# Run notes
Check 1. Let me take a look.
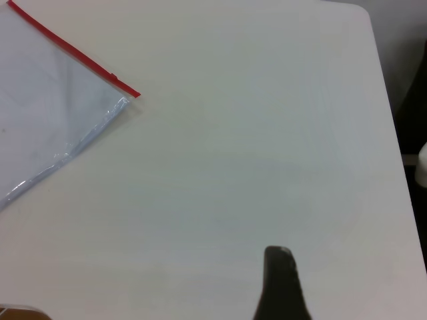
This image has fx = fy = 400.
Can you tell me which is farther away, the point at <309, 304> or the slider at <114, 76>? the slider at <114, 76>
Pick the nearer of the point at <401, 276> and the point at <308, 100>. the point at <401, 276>
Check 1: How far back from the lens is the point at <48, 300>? roughly 437 mm
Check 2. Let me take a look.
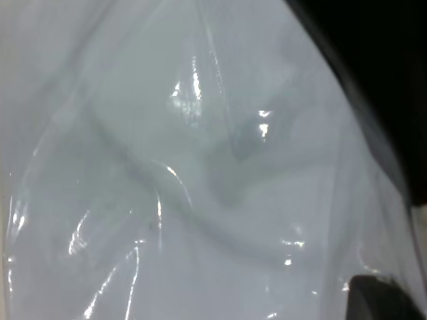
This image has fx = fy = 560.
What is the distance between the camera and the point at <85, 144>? roughly 257 mm
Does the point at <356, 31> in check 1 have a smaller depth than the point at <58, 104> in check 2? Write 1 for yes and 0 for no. 0
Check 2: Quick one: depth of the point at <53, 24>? roughly 284 mm
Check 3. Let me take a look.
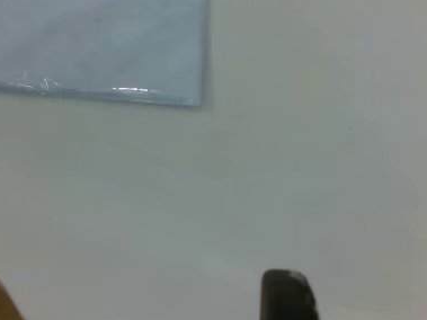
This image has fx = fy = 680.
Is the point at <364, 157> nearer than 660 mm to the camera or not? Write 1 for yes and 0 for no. 1
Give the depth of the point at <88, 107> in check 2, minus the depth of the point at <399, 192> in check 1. -272 mm
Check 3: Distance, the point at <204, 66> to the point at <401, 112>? roughly 159 mm
